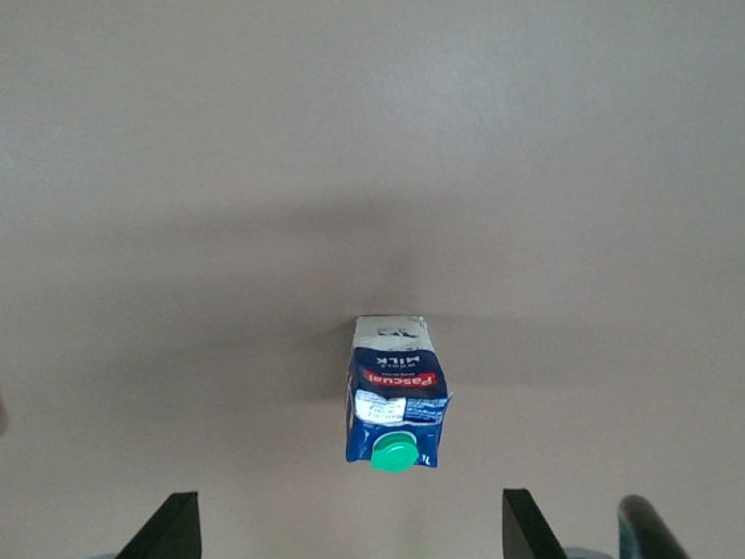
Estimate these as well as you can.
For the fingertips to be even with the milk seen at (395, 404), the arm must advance 0.197m.
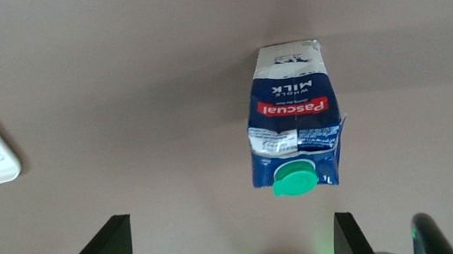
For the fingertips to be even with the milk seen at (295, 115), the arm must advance 0.109m.
